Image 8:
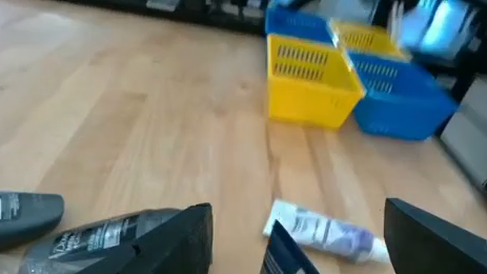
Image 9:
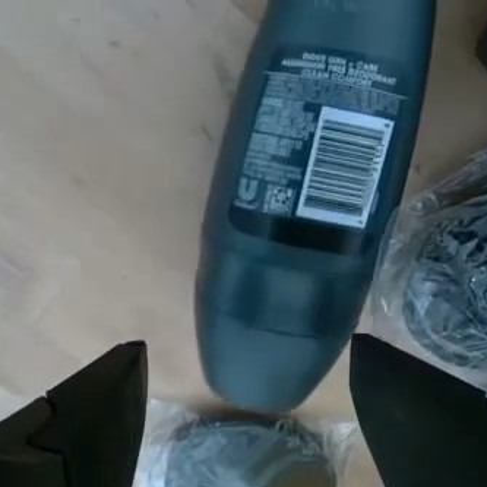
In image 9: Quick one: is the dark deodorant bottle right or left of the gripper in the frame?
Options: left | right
right
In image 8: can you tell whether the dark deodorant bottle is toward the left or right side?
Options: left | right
left
